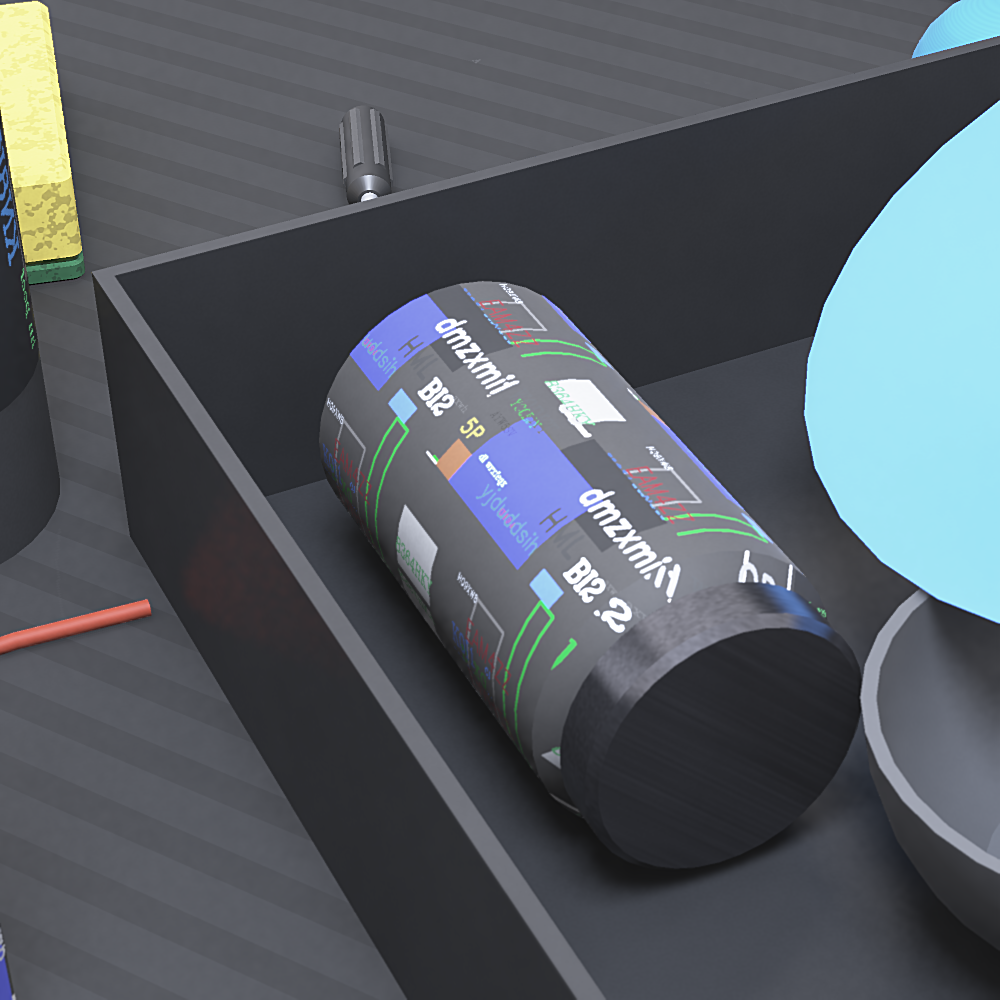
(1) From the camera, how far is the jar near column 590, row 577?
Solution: Depth: 544mm.
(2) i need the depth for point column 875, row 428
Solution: Point column 875, row 428 sits about 605mm away.
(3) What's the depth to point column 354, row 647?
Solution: Around 515mm.
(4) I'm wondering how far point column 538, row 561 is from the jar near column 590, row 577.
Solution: About 15mm.
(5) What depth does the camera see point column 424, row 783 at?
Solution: Its depth is about 489mm.
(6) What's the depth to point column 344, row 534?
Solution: About 664mm from the camera.
